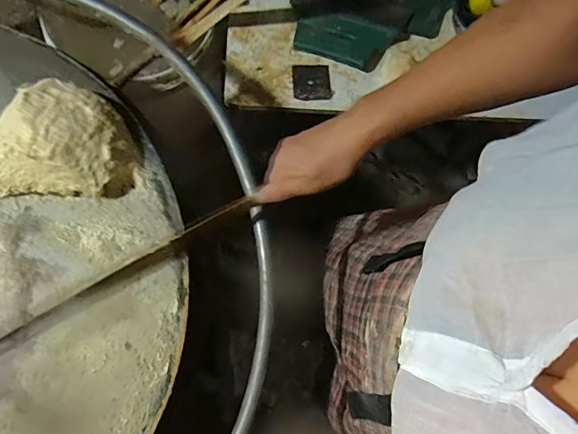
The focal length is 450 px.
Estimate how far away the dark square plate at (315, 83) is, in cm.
73.0
